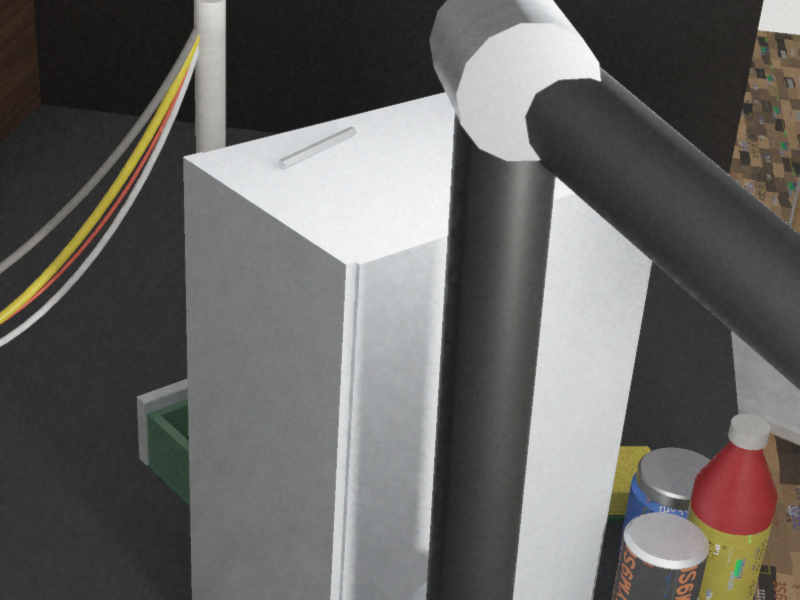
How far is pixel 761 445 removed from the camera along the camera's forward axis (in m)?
1.042

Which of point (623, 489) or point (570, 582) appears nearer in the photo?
point (570, 582)

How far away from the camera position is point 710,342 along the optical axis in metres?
1.553

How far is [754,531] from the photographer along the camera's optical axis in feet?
3.483

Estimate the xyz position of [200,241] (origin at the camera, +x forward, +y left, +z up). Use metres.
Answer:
(0.903, 0.133, 0.039)

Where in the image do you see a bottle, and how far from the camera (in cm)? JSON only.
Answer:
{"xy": [735, 510], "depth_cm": 105.1}

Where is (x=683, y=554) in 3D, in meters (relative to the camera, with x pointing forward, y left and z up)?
(1.037, -0.217, -0.195)

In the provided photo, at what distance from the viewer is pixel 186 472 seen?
1.078 m

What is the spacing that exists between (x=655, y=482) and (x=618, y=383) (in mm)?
168

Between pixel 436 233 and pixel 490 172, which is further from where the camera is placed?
pixel 436 233

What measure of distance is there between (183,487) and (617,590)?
35.6cm

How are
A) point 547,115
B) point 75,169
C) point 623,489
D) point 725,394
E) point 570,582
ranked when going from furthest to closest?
point 75,169 → point 725,394 → point 623,489 → point 570,582 → point 547,115

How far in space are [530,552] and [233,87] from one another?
1119 mm

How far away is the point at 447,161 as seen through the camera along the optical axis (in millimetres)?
910

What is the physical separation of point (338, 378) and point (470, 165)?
20.5 cm

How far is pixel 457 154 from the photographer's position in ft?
2.193

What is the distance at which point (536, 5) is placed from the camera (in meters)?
0.630

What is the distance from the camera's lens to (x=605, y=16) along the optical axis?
183.2 centimetres
